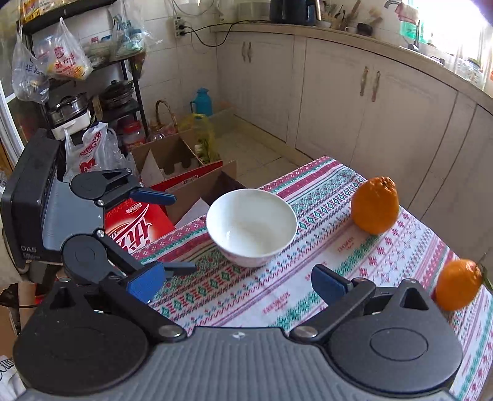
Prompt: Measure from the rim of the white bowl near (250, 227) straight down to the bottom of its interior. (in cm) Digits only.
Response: 5

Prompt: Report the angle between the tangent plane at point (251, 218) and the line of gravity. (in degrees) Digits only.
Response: 33

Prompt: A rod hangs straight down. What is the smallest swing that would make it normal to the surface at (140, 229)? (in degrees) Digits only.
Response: 3

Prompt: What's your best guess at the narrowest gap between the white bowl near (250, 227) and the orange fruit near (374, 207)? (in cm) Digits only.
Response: 11

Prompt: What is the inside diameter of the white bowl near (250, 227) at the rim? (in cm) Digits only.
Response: 10

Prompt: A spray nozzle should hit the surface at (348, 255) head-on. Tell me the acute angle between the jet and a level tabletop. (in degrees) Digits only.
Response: 90

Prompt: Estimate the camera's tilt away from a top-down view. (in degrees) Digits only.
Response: 45

